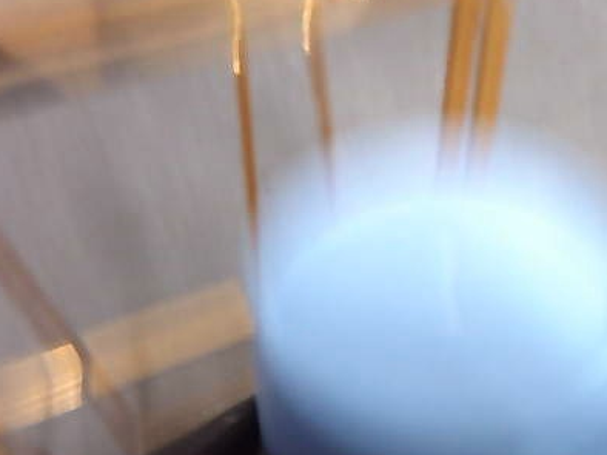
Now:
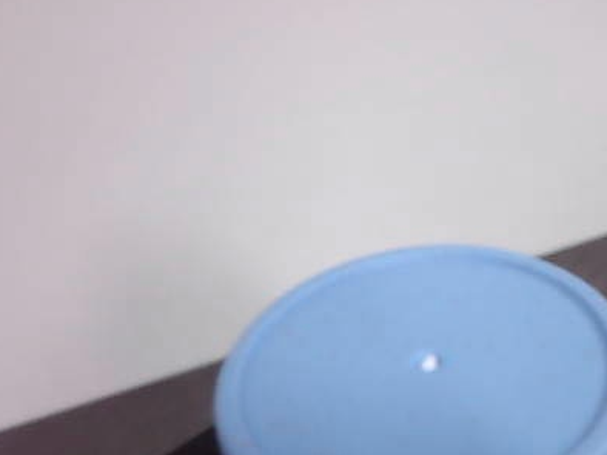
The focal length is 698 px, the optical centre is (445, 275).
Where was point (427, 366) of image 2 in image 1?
moved
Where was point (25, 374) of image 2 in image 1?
out of view
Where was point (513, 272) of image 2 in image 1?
moved
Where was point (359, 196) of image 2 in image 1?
out of view
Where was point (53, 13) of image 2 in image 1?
out of view
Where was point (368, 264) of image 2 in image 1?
moved
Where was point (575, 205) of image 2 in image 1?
out of view
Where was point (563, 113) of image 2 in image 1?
out of view
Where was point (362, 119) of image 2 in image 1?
out of view
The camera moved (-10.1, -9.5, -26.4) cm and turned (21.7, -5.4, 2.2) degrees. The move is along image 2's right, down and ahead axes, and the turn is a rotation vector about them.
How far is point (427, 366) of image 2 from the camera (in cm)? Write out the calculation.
In image 1: it moved, so can't triangulate
Depth ~ 9.3 cm
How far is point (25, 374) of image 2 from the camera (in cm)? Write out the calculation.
In image 1: out of view, so can't triangulate
Depth ~ 64.9 cm
